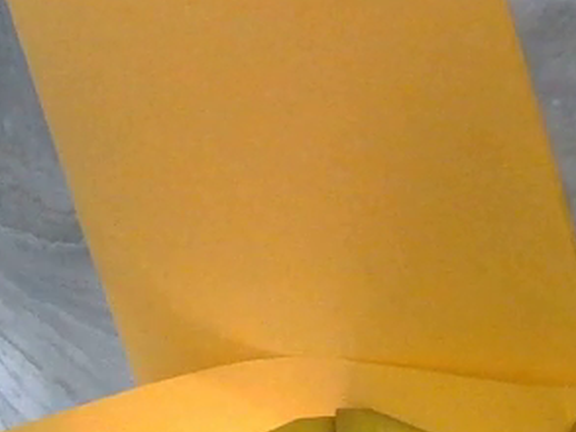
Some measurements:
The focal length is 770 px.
In this image, the depth of the spot at (386, 171) is roughly 0.08 m.
Depth-wise, the spot at (2, 201) exceeds the spot at (246, 36) by 0.09 m.
The additional distance from the camera to the spot at (248, 152), beyond the spot at (571, 211), is 0.03 m.
